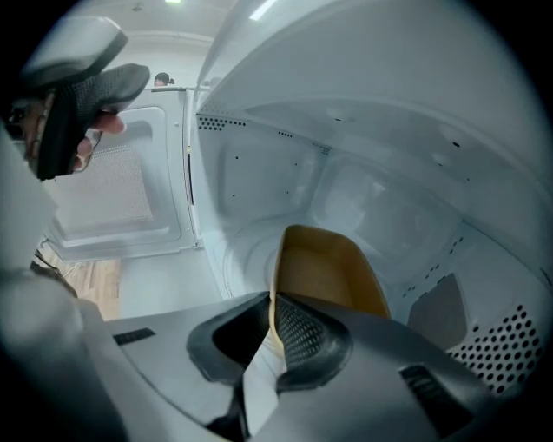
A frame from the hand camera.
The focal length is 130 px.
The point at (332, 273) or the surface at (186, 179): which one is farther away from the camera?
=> the point at (332, 273)
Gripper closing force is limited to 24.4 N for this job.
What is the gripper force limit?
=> 24.4 N
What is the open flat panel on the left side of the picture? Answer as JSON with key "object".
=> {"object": "microwave door"}
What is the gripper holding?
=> A yellowish-tan container
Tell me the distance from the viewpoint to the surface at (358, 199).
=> approx. 26.3 centimetres
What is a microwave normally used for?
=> It is used for heating or cooking food.
